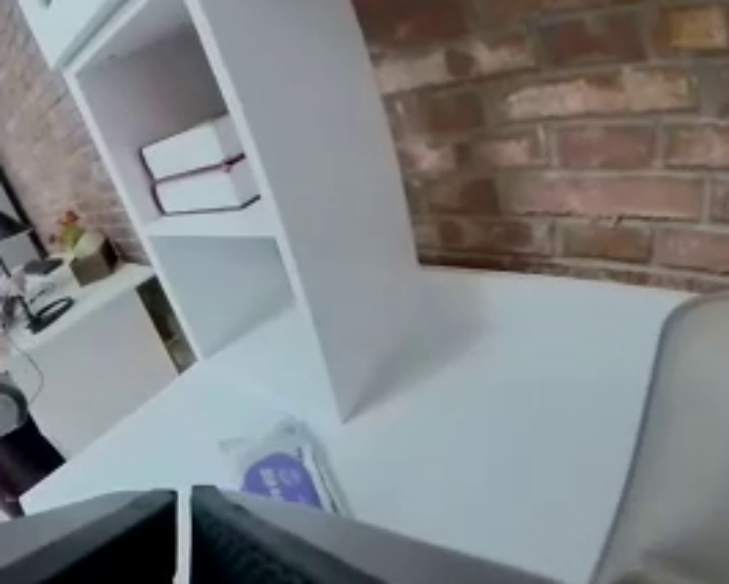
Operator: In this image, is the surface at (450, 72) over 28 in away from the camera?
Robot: no
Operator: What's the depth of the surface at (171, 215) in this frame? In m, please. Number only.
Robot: 0.525
